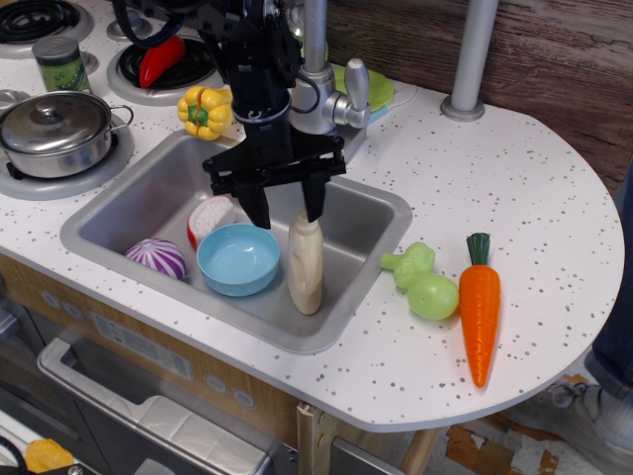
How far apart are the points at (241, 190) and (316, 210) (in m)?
0.062
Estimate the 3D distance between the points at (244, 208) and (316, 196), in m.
0.055
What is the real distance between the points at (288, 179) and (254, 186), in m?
0.026
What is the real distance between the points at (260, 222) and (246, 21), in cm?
18.0
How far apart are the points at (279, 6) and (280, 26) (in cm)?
1.1
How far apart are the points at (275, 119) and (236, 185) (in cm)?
6.9
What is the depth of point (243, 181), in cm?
43.5
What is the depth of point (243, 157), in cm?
42.9
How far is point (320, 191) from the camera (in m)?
0.445
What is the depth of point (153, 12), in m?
0.306
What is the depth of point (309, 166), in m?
0.436
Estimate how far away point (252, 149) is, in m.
0.411
